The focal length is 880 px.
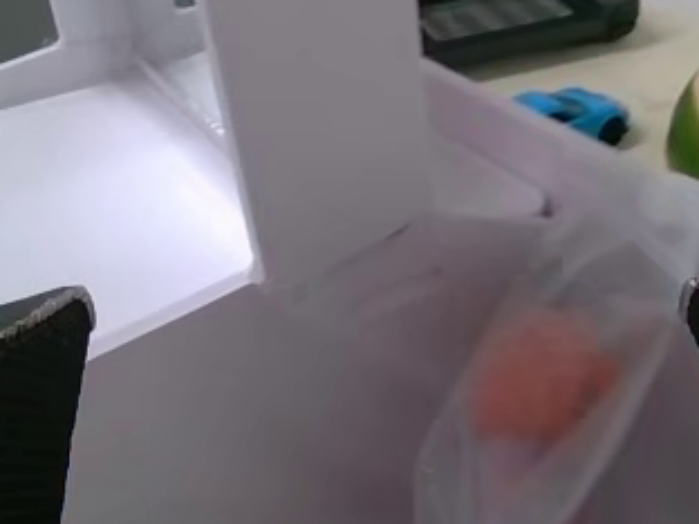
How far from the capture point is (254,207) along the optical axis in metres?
0.166

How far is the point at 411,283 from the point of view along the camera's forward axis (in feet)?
0.621

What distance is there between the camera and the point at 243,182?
0.536 feet

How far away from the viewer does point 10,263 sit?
20.3 cm

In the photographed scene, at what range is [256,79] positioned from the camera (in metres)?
0.154

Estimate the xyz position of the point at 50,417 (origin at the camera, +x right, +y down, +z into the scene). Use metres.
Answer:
(-0.029, 0.015, 0.086)

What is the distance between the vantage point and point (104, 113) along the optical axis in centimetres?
27.4

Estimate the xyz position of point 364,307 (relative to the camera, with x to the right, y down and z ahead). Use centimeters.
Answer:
(0.3, 1.0, 18.7)

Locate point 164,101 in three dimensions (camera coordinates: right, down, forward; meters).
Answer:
(-0.059, -0.051, 0.276)

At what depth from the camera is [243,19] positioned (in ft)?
0.483

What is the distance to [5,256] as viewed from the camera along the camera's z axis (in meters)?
0.206

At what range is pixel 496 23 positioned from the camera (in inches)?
24.88
